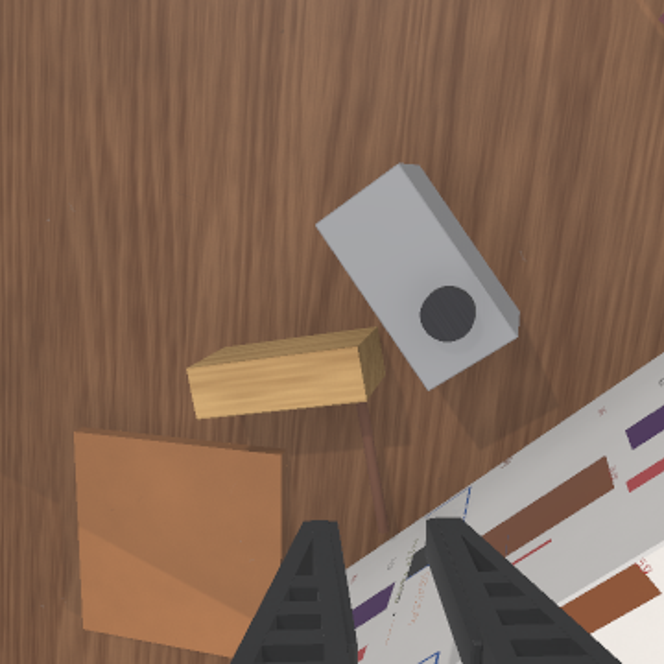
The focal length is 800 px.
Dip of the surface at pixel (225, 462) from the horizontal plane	0 deg
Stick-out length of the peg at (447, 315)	0.8 centimetres
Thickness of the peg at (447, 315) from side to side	1.8 centimetres
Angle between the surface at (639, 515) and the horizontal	90 deg
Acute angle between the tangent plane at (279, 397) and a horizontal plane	0 deg
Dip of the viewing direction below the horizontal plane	73 deg
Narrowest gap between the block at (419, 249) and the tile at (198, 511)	8.4 centimetres
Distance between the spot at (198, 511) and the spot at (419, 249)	17.4 centimetres
